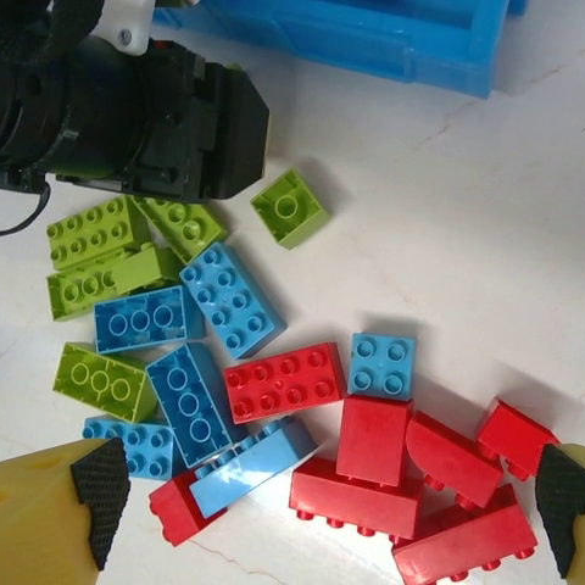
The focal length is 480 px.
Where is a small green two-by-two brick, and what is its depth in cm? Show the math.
Location: (290, 207)
Opposite edges: (271, 184), (309, 237)
Apparent size = sqrt((309 - 271)^2 + (237 - 184)^2) = 65 px
Physical size ≈ 3.6 cm
Distance = focal length * physical size / apparent size = 480 * 3.6 / 65 = 26.6 cm
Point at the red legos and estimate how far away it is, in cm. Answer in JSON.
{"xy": [425, 475], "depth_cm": 22.7}
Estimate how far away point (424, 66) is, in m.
0.232
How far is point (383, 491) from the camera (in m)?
0.228
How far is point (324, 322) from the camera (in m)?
0.276
